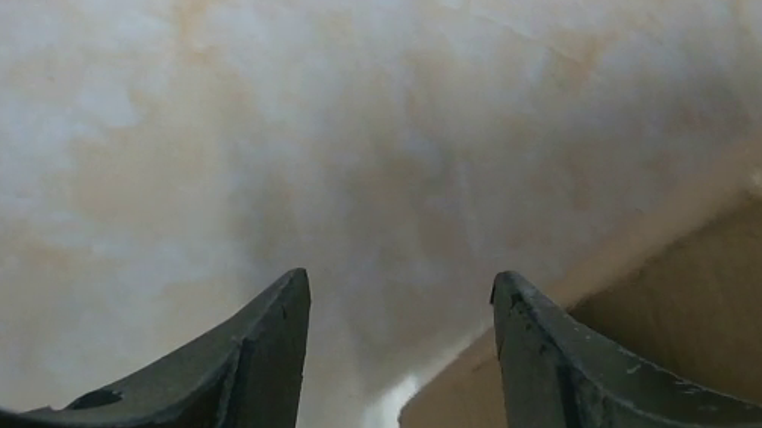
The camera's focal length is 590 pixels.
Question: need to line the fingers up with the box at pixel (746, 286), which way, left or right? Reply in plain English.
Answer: right

